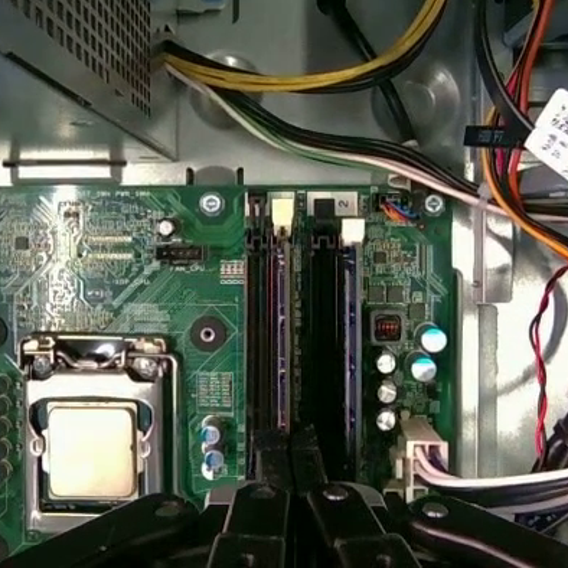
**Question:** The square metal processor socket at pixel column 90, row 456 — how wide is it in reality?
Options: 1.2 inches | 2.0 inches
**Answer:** 1.2 inches

